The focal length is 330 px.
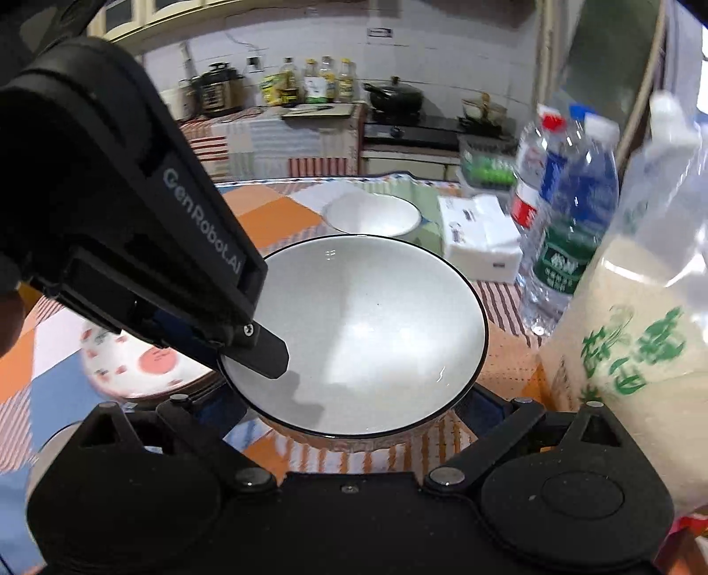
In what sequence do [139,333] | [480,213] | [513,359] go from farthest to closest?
[480,213]
[513,359]
[139,333]

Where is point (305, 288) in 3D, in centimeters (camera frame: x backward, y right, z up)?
(-17.2, -2.3, 1.0)

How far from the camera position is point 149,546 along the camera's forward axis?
34 mm

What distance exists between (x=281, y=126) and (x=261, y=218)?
0.89m

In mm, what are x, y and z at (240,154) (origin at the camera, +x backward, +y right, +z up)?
(-1255, -465, 660)

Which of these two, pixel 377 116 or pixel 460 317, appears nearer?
pixel 460 317

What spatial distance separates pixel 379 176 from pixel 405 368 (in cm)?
56.4

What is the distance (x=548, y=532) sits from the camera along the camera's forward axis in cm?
3.7

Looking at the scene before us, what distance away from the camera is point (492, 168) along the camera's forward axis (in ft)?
1.46

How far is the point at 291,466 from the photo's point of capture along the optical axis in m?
0.22

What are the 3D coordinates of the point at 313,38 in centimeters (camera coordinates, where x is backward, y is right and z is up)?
(-120.8, -16.9, 132.1)

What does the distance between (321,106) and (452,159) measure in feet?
2.00

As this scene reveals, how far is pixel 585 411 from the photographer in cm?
7.8

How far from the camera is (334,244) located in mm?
173

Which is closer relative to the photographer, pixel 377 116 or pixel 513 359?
pixel 513 359

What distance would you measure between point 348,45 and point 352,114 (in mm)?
525

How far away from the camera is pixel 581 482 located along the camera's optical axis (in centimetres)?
4.7

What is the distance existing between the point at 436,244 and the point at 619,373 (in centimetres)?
32.6

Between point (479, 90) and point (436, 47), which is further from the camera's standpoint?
point (479, 90)

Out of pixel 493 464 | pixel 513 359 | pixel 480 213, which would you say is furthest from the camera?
pixel 480 213

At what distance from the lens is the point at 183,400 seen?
0.09m

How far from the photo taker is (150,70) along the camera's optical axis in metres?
1.26

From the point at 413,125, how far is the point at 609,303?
135.2 cm
